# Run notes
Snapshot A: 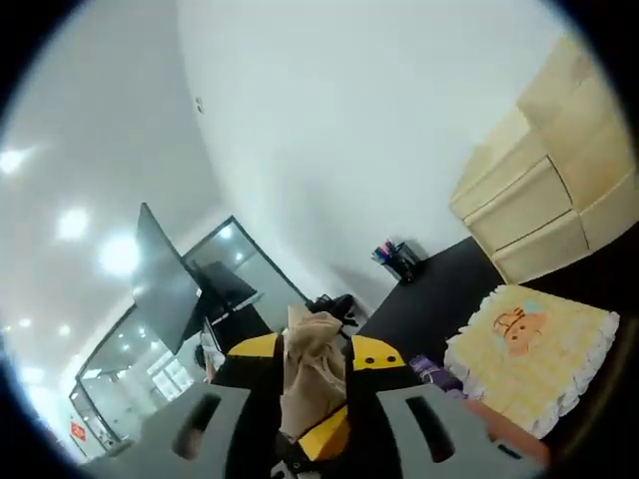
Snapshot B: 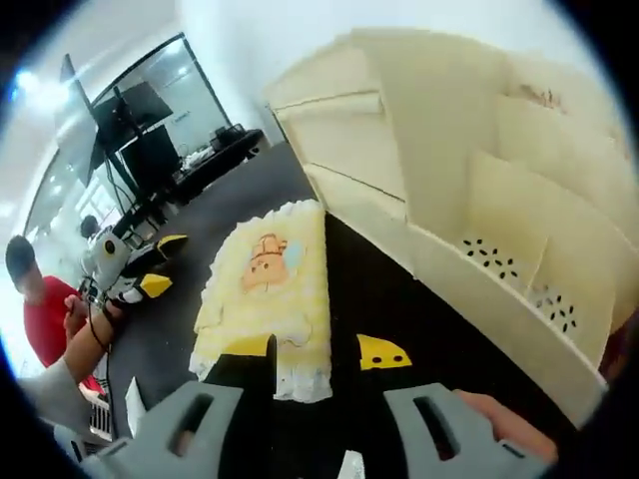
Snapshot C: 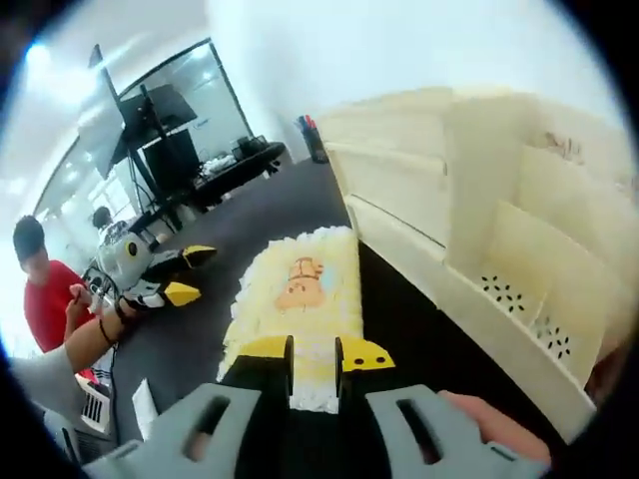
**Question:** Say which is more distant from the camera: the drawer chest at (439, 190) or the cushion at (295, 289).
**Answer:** cushion

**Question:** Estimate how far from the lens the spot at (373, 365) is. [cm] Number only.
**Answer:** 7.4

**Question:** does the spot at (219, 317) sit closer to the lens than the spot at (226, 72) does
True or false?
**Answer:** true

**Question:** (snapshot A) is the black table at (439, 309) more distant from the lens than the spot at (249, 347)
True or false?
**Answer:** true

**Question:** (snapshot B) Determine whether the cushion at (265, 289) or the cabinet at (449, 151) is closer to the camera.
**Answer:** cabinet

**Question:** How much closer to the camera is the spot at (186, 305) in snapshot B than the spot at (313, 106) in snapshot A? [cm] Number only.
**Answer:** 29.7

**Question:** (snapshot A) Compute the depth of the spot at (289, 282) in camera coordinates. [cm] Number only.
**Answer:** 236.7

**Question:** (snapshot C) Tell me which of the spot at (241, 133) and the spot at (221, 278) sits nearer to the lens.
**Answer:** spot at (221, 278)

